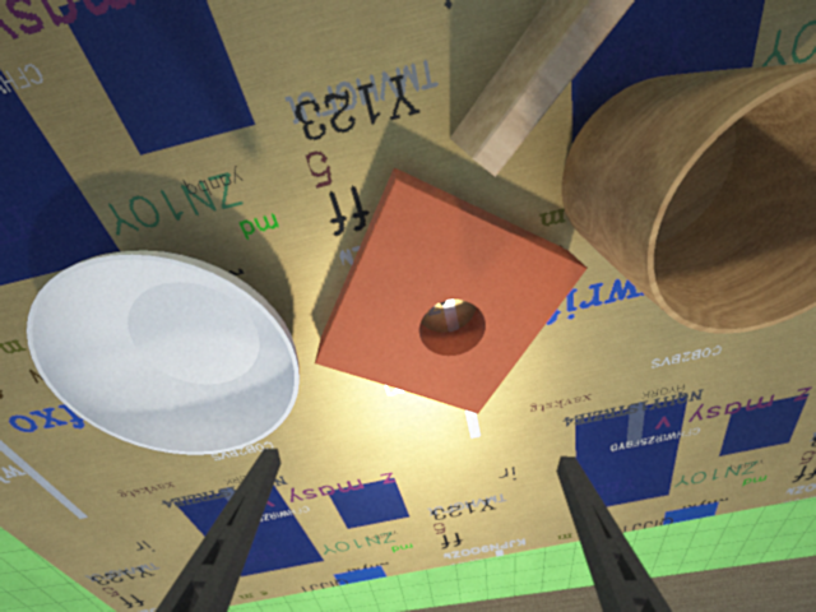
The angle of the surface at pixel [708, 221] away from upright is 3 degrees.
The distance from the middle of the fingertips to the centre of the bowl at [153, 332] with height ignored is 4.3 in.
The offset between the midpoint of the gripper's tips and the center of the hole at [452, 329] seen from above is 0.9 in.
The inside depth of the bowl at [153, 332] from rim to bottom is 1.1 in.
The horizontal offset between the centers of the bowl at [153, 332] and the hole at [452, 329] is 5.2 in.
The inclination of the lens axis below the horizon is 60 degrees.
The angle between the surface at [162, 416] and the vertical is 43 degrees.
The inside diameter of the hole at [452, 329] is 1.3 in.
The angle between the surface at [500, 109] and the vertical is 1 degree.
